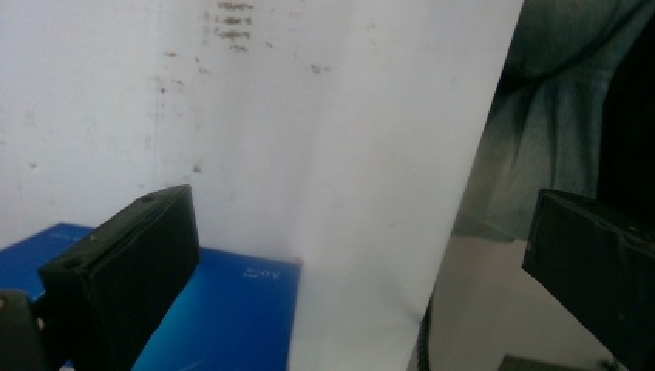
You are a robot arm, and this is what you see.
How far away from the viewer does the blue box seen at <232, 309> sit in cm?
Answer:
26.0 cm.
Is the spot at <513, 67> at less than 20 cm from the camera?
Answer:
No.
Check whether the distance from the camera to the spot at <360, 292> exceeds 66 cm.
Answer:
No.
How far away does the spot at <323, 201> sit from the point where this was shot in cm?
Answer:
32.6 cm.
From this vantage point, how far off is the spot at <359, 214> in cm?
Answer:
33.0 cm.
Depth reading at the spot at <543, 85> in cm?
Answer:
43.5 cm.
